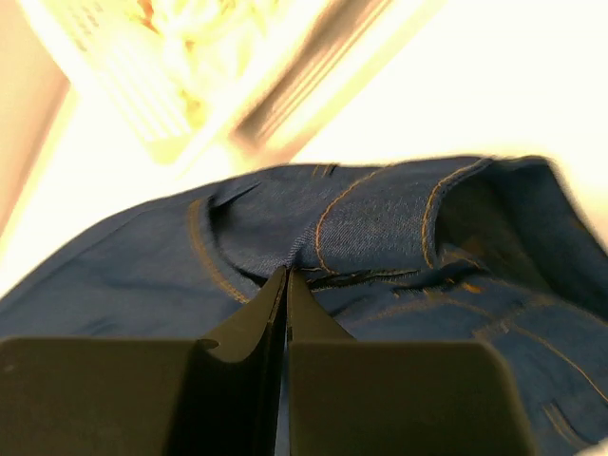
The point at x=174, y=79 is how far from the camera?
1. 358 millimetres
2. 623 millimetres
1. 358 millimetres
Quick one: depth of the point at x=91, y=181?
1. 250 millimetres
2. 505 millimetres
2. 505 millimetres
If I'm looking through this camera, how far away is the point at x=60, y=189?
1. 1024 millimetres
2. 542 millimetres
2. 542 millimetres
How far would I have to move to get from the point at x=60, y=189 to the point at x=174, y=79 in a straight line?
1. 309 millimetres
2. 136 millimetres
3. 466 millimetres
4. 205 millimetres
1. 309 millimetres
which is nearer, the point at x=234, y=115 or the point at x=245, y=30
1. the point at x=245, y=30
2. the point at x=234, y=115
2. the point at x=234, y=115
